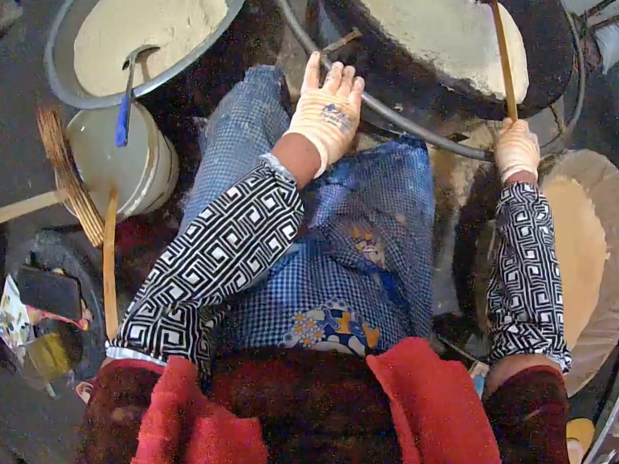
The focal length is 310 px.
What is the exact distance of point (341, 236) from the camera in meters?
0.469

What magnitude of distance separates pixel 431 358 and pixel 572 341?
991 mm

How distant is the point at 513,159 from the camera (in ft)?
1.190

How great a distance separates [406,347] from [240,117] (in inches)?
14.71

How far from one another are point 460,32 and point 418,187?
0.304 meters

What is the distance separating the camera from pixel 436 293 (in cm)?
97.0

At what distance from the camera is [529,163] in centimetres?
35.7

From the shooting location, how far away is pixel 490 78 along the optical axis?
420 millimetres

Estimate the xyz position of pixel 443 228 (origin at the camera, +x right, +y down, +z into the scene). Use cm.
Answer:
(45.6, -1.1, 98.3)

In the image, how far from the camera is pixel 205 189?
16.04 inches

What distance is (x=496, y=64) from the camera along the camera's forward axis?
41.9cm

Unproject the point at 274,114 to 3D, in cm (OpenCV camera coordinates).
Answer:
(-5.8, -17.9, 45.0)

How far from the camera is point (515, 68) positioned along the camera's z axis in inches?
15.56

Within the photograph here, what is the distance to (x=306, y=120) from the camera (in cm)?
37.4

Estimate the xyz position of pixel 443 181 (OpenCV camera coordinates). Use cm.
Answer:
(46.5, -17.9, 99.5)
